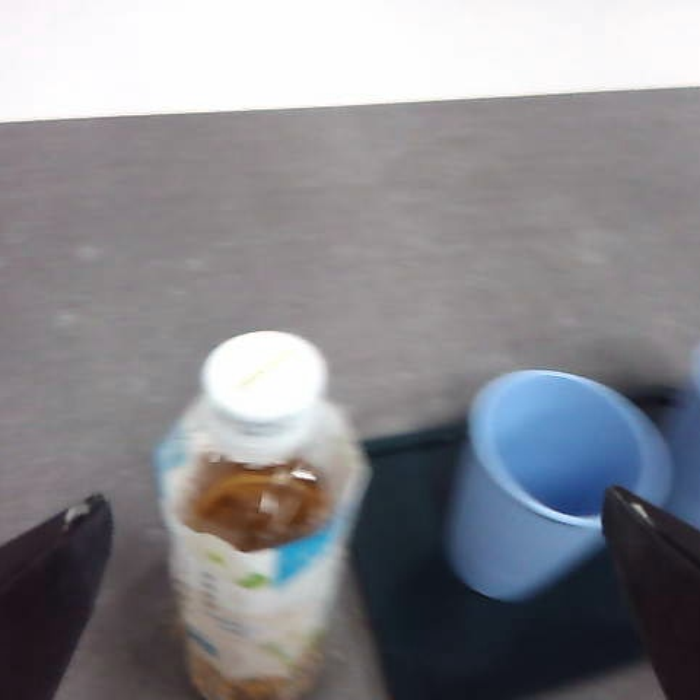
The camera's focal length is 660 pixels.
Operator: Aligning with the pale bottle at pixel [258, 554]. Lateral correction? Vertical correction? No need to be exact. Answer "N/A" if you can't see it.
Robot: It needs 31 mm left and 53 mm down.
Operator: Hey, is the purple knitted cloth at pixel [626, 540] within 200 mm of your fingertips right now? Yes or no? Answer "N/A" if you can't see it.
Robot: N/A
